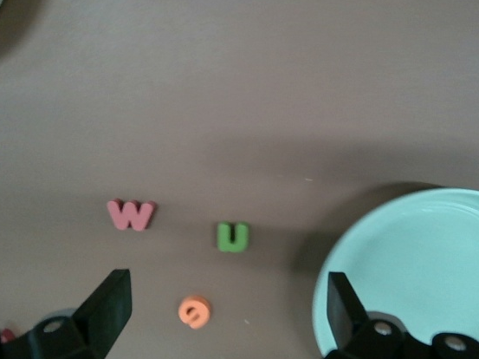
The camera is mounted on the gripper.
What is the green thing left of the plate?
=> It is a small letter U.
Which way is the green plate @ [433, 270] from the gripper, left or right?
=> Right!
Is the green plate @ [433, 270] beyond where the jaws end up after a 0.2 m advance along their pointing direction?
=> No
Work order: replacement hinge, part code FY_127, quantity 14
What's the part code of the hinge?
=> FY_127
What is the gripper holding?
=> The gripper isn't holding anything; its fingers are apart and empty.
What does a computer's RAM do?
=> Holds data in use temporarily
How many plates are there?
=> Just one.
